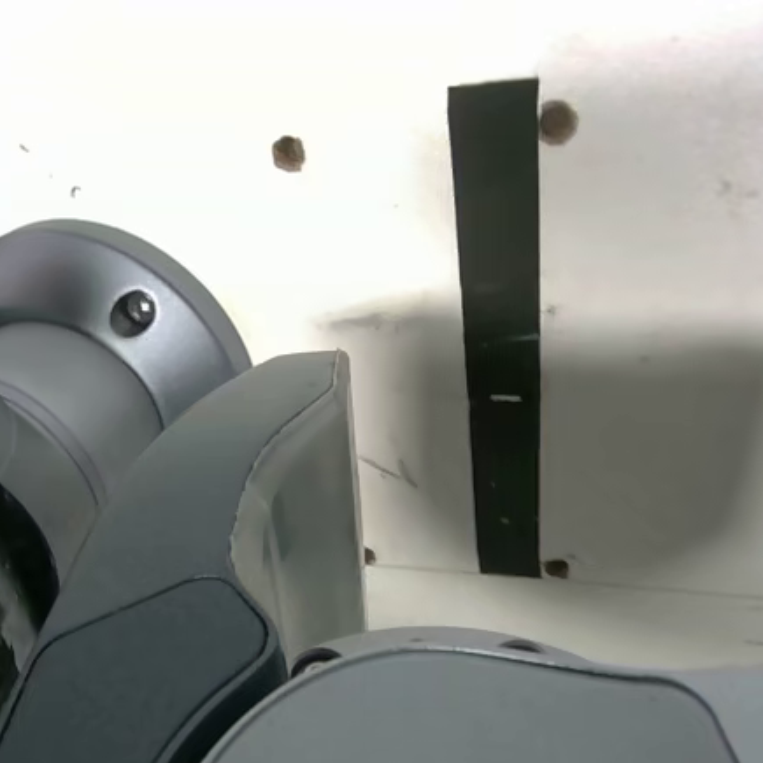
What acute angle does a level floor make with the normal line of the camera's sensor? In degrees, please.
58

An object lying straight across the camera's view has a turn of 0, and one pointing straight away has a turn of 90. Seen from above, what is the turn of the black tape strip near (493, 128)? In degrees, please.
83

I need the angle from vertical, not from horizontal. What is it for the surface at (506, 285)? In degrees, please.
90

